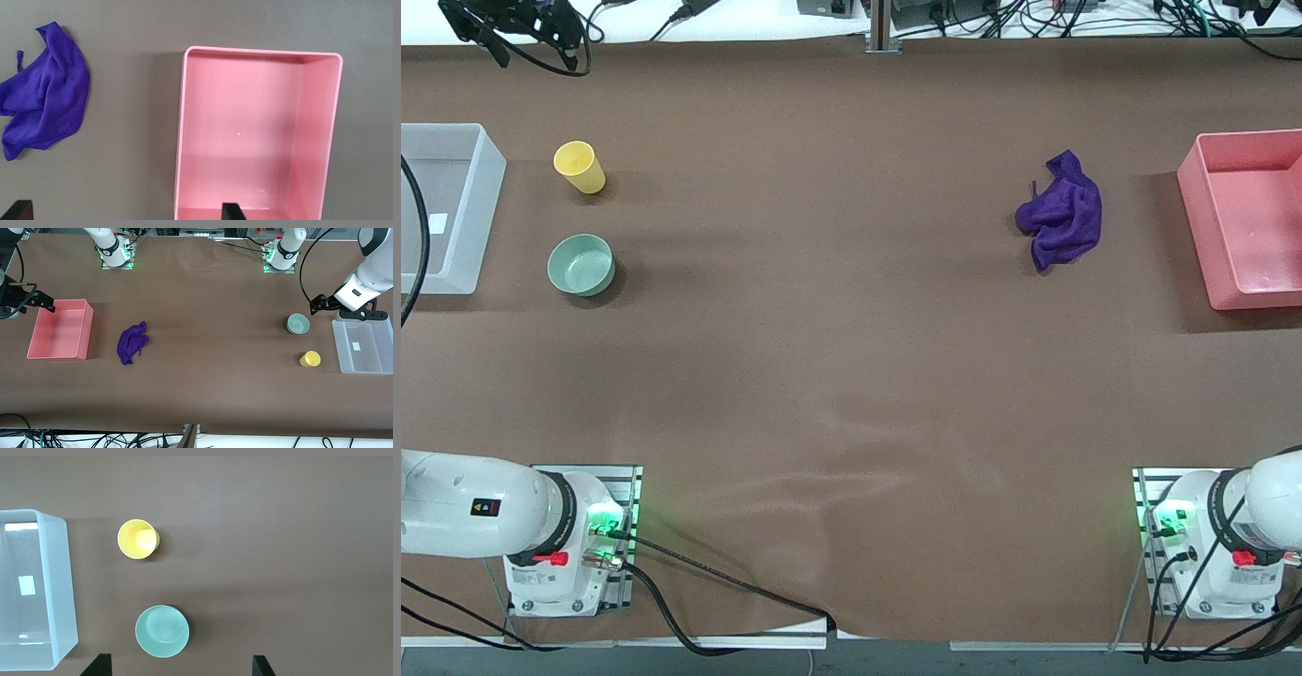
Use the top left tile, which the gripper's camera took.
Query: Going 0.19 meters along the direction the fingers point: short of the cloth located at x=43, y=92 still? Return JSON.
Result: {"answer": true}
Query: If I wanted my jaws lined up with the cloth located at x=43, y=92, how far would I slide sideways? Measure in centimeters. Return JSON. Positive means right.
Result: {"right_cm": -16.8}
